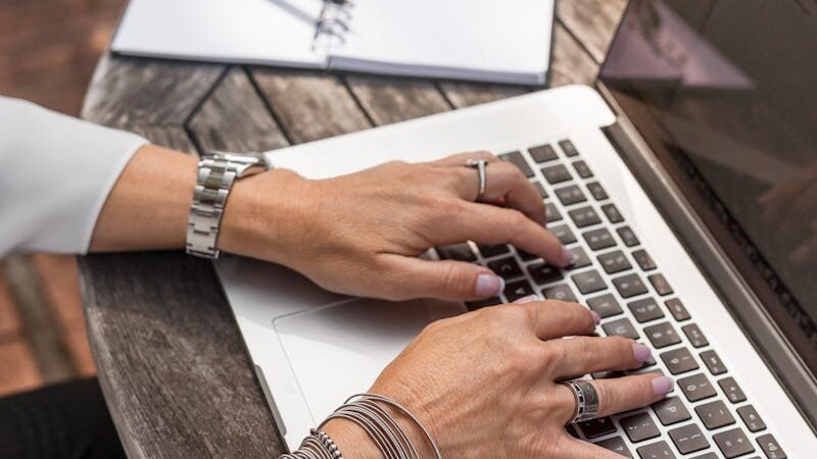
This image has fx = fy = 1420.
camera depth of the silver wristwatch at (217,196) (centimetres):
77.1
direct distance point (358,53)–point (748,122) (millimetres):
245
